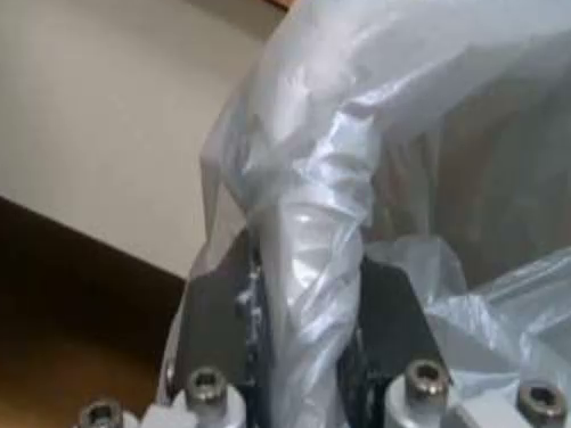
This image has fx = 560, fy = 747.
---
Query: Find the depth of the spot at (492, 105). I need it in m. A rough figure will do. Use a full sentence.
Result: The spot at (492, 105) has a depth from the camera of 0.16 metres.
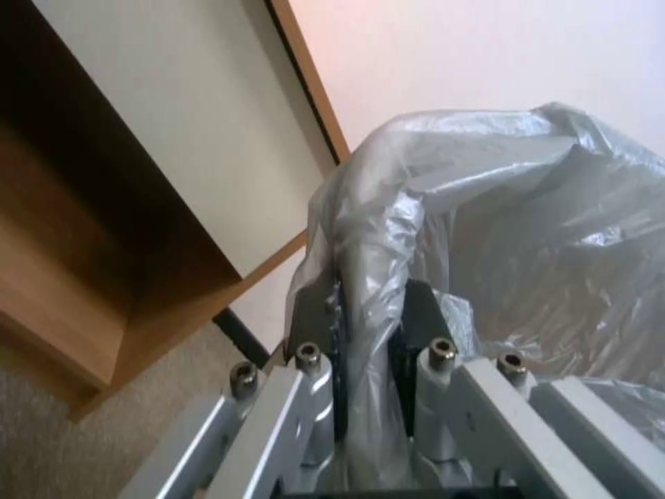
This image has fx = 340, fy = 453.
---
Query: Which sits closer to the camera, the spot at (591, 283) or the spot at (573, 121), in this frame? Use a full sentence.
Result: Between the spot at (591, 283) and the spot at (573, 121), the lens is nearest to the spot at (573, 121).
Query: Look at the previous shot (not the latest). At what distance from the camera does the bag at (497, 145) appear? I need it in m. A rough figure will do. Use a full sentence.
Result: From the look of it, the bag at (497, 145) is 0.17 metres from the camera.
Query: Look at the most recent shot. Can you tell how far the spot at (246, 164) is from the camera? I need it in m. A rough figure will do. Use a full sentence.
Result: The spot at (246, 164) sits 0.35 metres from the camera.
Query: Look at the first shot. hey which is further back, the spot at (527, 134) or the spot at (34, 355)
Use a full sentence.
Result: Between the spot at (527, 134) and the spot at (34, 355), the greater distance from the camera belongs to the spot at (34, 355).
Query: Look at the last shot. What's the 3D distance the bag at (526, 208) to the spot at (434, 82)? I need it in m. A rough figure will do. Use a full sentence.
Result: Taking depth into account, the bag at (526, 208) and the spot at (434, 82) are 0.44 metres apart.
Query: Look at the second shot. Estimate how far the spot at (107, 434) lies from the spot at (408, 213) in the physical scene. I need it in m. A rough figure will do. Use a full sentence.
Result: The 3D distance between the spot at (408, 213) and the spot at (107, 434) comes to 0.52 metres.
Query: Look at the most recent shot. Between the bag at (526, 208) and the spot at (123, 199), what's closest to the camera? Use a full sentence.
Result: In the depth comparison of the bag at (526, 208) and the spot at (123, 199), the closer one is the bag at (526, 208).
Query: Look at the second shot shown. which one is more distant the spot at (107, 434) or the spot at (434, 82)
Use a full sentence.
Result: Of the spot at (107, 434) and the spot at (434, 82), the one farther from the camera is the spot at (434, 82).
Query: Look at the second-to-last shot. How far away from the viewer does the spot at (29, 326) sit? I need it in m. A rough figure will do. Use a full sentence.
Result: The spot at (29, 326) has a depth from the camera of 0.57 metres.
